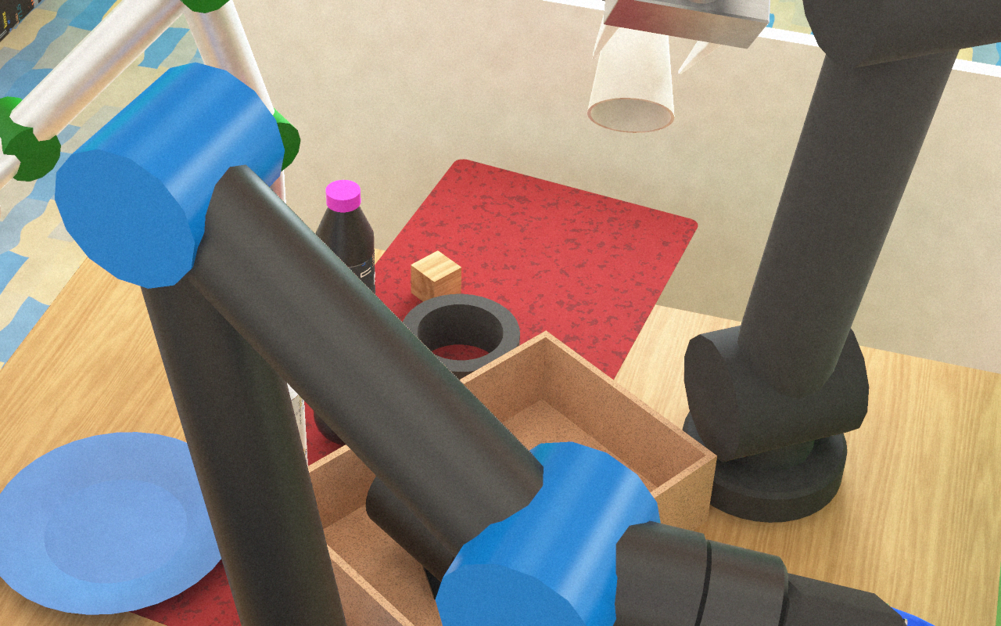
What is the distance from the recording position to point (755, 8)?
1.40 metres

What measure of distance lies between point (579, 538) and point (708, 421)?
24.25 inches

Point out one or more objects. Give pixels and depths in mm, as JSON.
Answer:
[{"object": "block", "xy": [435, 277], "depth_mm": 1608}]

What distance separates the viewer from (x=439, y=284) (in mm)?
1610

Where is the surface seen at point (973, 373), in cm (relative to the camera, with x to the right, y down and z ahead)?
(43.1, 5.5, 157.9)

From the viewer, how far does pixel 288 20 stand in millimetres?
1856

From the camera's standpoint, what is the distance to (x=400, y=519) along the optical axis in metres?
1.32

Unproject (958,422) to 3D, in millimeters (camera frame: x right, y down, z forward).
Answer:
(404, 97, 1528)

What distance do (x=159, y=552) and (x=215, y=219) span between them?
58.2 cm

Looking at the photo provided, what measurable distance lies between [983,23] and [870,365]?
1.850ft

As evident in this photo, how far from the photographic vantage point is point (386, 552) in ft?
4.55

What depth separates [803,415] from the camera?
4.511 feet

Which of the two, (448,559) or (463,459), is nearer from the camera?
(463,459)

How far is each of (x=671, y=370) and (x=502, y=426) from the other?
73.1 centimetres

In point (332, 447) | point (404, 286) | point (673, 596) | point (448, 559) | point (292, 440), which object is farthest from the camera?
point (404, 286)

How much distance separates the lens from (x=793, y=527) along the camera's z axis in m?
1.43

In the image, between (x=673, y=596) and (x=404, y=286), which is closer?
(x=673, y=596)

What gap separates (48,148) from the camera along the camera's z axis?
4.905 feet
